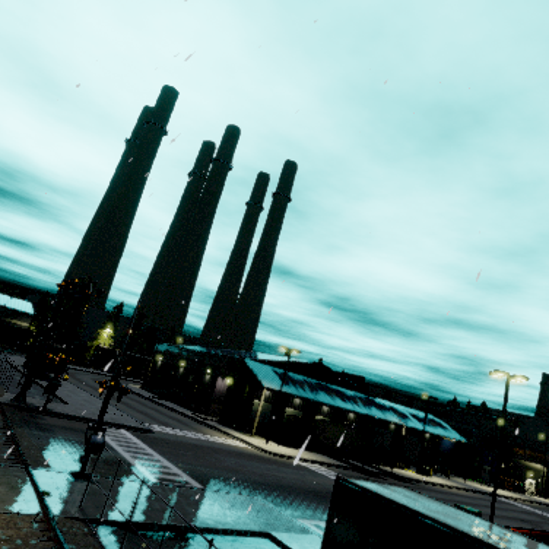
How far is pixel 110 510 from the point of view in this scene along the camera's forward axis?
16.7 m

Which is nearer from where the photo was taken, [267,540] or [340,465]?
[267,540]

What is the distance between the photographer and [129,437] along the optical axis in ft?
110

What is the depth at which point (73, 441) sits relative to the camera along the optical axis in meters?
27.5

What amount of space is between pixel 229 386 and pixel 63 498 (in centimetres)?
4228

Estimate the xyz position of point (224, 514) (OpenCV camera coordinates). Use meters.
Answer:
(-1.98, 9.82, 19.73)

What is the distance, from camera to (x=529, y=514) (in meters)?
50.9

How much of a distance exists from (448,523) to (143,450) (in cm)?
2435

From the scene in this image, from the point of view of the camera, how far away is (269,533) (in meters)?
18.9

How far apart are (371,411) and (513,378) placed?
34.5 meters

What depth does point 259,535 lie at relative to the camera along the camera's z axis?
18.7 m

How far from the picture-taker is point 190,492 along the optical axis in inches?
859

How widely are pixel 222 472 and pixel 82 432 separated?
30.2 feet

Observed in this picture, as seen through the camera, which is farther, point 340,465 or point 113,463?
point 340,465

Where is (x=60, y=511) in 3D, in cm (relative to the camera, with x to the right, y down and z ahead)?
(-662, 743, 1541)

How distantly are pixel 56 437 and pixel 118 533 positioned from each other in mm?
14134

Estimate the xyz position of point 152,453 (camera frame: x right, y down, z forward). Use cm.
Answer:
(-743, 1111, 3003)

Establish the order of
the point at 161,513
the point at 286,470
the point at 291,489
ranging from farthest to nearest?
the point at 286,470
the point at 291,489
the point at 161,513

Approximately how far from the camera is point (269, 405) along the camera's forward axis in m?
59.9

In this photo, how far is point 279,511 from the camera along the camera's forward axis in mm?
22493

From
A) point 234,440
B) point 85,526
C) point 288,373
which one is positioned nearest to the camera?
point 85,526

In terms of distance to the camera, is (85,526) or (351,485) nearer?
(351,485)

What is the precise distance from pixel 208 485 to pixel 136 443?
8.73m
